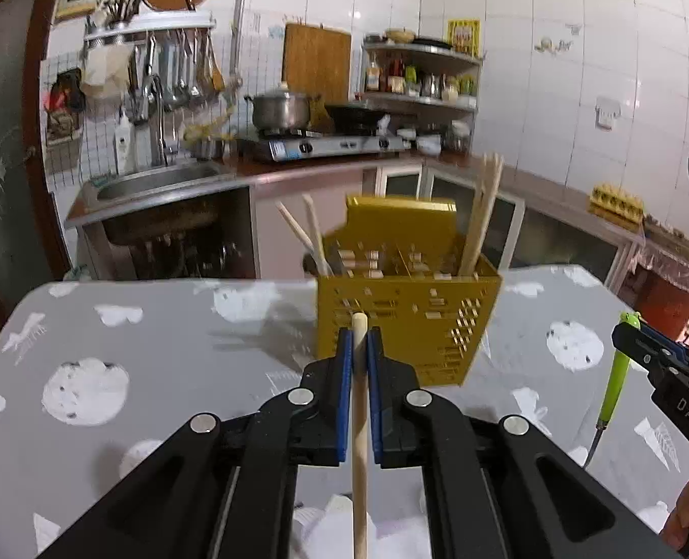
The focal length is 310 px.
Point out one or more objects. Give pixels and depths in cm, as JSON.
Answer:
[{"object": "yellow basket", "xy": [404, 312], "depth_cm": 24.2}, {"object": "wooden chopstick", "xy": [359, 444], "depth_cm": 10.6}]

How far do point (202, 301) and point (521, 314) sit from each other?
43.0 cm

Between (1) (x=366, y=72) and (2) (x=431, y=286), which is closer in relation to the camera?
(2) (x=431, y=286)

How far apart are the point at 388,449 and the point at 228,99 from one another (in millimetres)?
1522

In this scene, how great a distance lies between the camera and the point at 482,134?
1.667 meters

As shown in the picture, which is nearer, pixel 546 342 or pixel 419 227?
pixel 419 227

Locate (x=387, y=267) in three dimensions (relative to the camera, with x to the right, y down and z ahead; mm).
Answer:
(42, -12, 305)

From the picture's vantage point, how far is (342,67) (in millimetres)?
1479

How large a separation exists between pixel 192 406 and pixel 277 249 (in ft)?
3.158

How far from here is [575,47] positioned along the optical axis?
97.5 cm

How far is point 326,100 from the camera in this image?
5.013 ft

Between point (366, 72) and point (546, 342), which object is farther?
point (366, 72)

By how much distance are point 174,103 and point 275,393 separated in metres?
1.248

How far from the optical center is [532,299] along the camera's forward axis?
419 mm

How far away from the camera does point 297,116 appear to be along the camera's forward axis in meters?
1.110

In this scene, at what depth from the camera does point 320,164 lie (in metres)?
1.107

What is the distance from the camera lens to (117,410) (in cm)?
22.2

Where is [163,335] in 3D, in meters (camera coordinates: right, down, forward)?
(-0.211, 0.067, 0.318)
